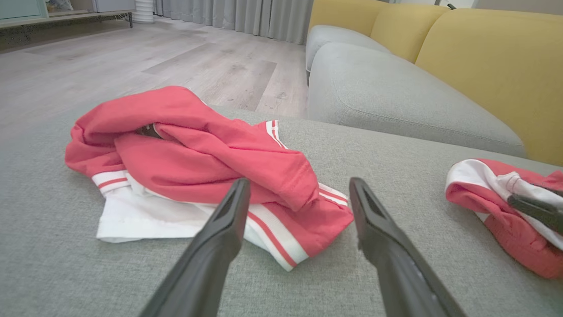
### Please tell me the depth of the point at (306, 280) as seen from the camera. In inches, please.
6.1 inches

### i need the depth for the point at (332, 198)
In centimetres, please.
20.1 centimetres

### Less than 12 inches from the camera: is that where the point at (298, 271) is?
yes

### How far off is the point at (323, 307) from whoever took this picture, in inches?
5.7 inches

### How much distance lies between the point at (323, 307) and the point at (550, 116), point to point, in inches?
34.1 inches

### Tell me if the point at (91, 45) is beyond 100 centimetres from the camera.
yes

